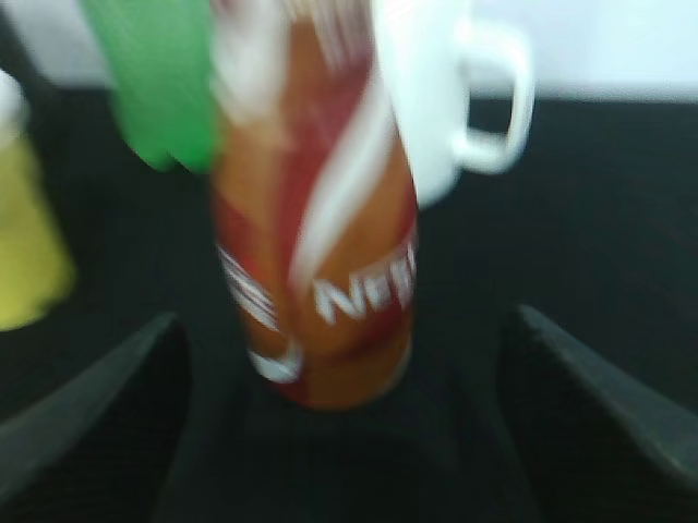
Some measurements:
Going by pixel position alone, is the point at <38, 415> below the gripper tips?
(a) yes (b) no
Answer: a
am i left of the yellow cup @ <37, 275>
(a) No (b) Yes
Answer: a
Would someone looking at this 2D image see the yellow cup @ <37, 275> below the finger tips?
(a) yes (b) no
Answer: b
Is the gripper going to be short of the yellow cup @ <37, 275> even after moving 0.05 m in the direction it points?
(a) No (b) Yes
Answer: b
